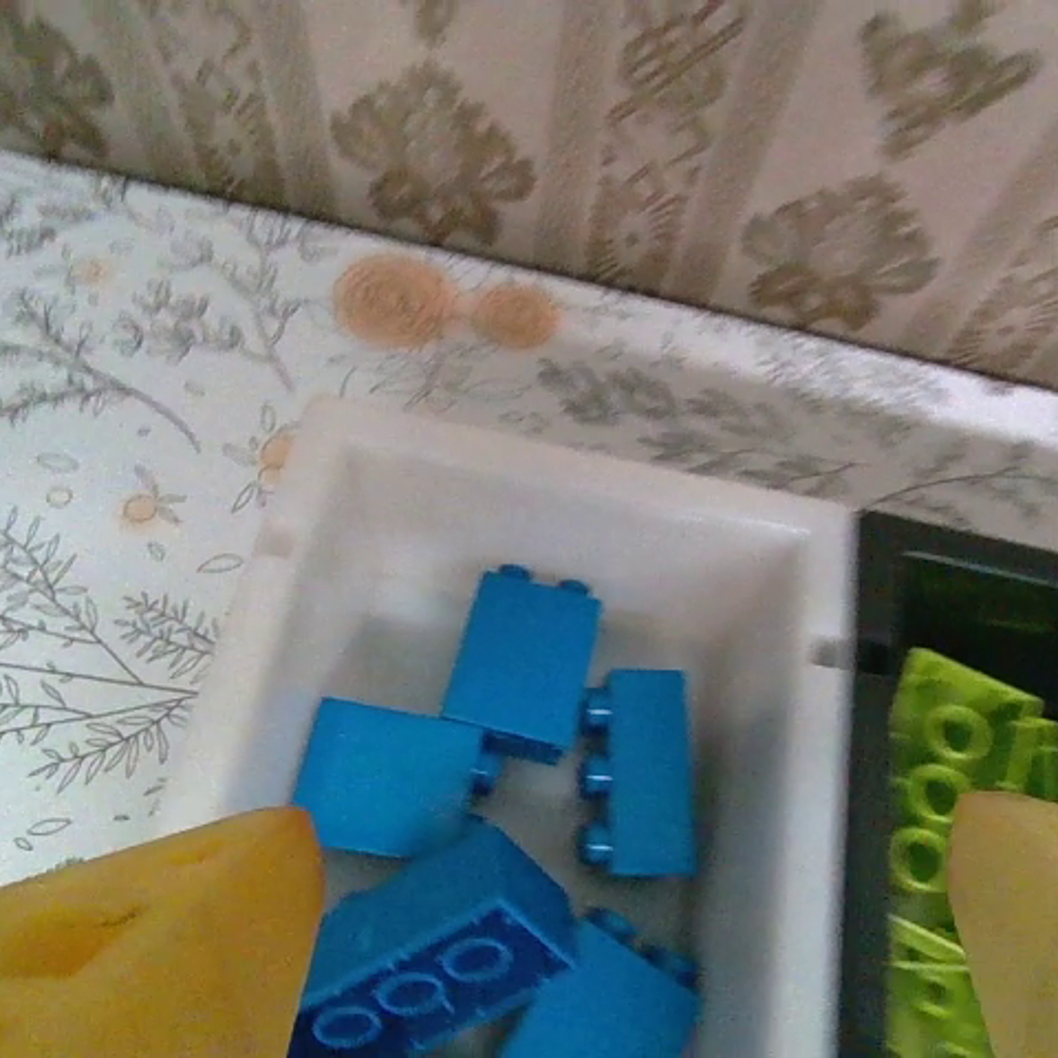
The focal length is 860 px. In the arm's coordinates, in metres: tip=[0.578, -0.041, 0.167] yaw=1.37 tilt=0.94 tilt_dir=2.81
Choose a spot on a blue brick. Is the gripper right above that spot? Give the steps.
Blue brick: at (530, 633)
Going straight down, the gripper lands at: (552, 904)
Error right in the picture ≈ -0.006 m
Error up in the picture ≈ 0.062 m
Picture right, in the arm's axes = (cos(yaw), sin(yaw)) = (cos(1.37), sin(1.37)) = (0.199, 0.980)
Picture up, in the arm's axes = (-sin(yaw), cos(yaw)) = (-0.980, 0.199)
Move = error right · picture right + error up · picture up = -0.006 · (0.199, 0.980) + 0.062 · (-0.980, 0.199) = (-0.062, 0.006) m
Goal = tip + move = (0.578, -0.041) + (-0.062, 0.006) = (0.516, -0.035) m
Distance to move = √((-0.062)² + 0.006²) = 0.062 m
Lined up (within 0.02 m)? 0.062 ≥ 0.02, so no
